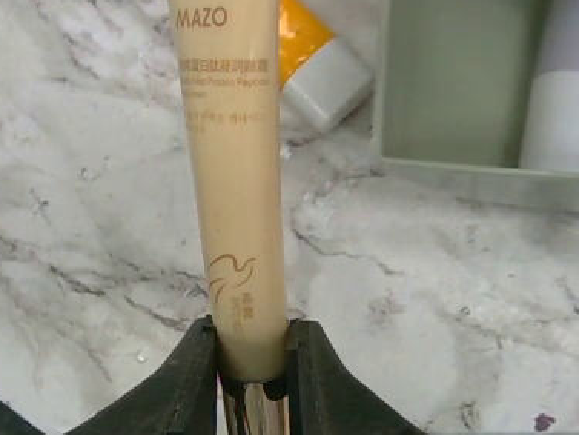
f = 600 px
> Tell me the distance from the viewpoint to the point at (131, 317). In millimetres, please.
~284 mm
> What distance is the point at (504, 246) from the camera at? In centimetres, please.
~27.7 cm
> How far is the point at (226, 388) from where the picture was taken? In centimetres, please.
~10.9 cm
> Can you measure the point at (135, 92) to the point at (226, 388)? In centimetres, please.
~21.9 cm
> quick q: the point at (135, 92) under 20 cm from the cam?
no
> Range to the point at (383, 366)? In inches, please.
~10.8 in
